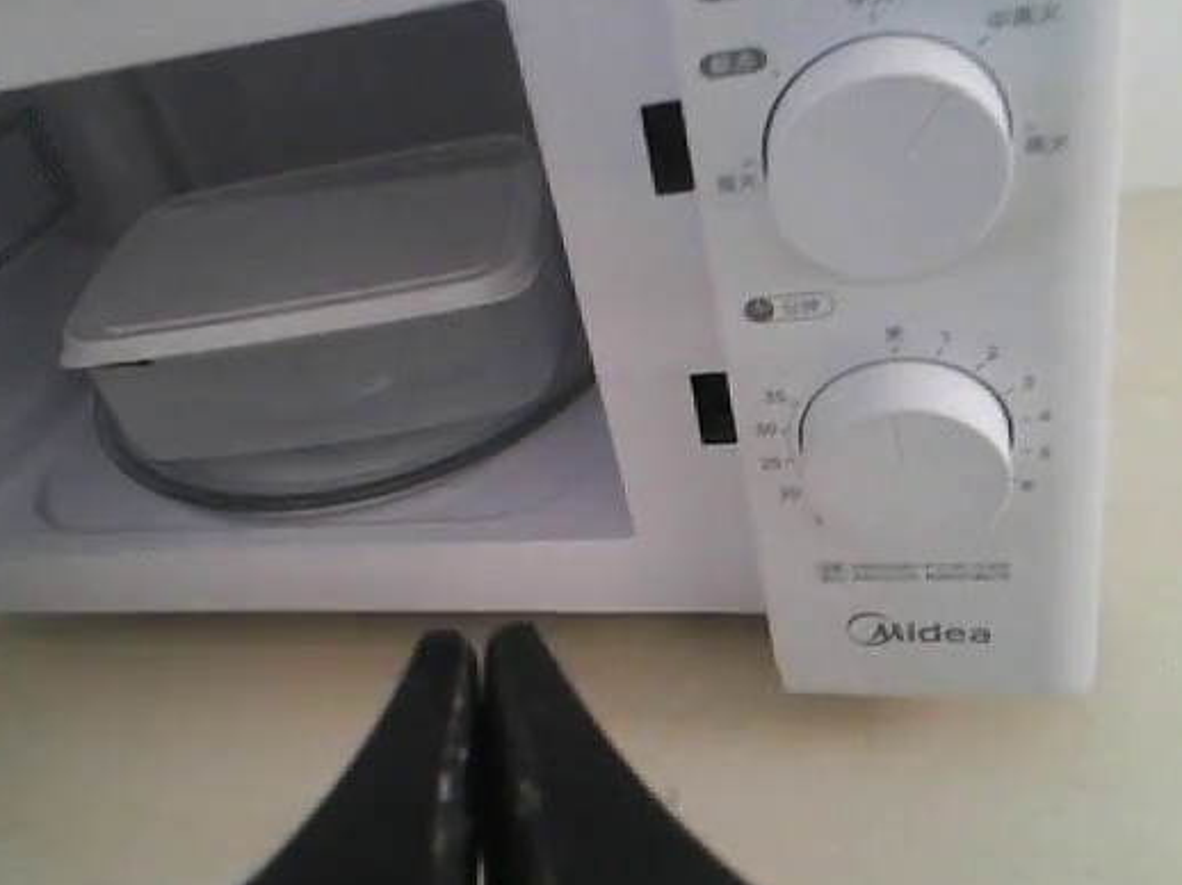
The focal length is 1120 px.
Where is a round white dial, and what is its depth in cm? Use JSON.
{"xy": [891, 131], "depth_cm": 21.5}
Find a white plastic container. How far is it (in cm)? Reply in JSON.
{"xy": [329, 329], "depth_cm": 38.6}
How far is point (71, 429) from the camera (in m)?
0.498
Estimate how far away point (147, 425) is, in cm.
43.5
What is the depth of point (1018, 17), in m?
0.209
